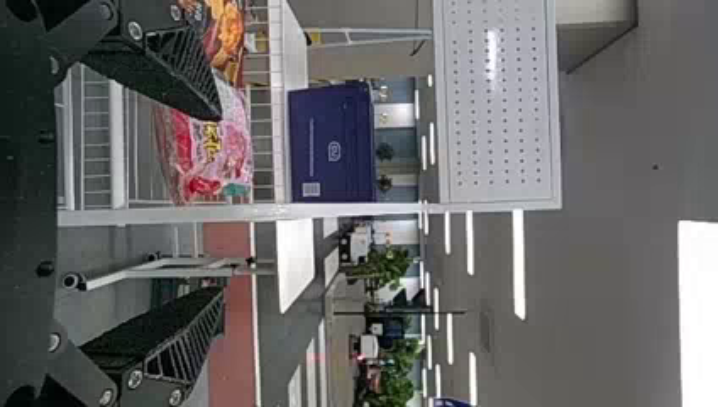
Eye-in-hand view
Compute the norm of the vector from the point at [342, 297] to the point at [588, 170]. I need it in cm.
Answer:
561.0 centimetres
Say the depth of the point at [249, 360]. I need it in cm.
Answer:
244.3 centimetres
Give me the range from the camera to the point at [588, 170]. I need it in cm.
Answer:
275.4 centimetres
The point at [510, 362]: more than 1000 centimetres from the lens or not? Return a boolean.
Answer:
false
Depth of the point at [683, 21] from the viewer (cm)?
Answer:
184.0 centimetres
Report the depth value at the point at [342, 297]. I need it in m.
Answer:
7.467 metres
